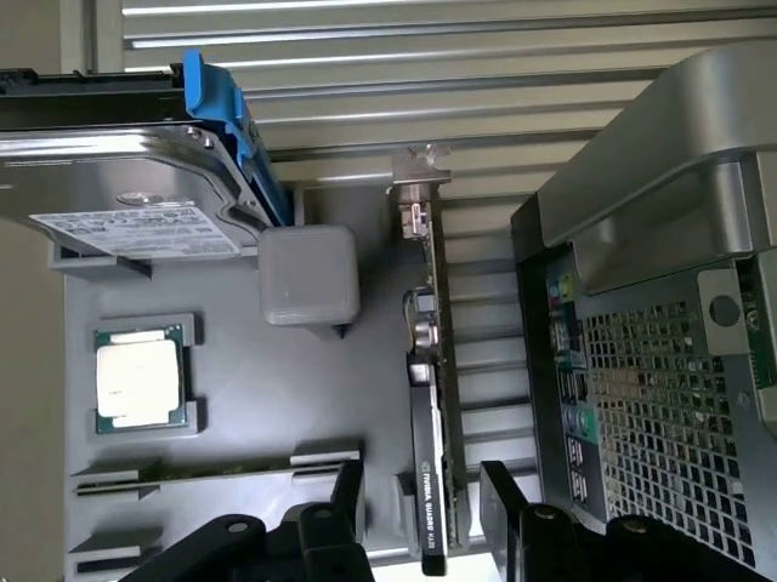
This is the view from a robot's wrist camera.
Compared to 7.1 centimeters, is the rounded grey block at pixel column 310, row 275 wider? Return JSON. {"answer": false}
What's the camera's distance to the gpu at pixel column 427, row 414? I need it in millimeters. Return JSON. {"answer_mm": 194}
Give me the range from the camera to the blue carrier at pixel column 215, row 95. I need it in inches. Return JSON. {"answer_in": 5.1}
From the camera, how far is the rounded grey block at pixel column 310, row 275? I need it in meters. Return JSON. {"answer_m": 0.136}
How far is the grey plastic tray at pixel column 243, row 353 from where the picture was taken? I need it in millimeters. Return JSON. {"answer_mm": 270}
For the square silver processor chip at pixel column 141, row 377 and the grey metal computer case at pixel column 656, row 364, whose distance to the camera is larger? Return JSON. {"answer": "square silver processor chip"}
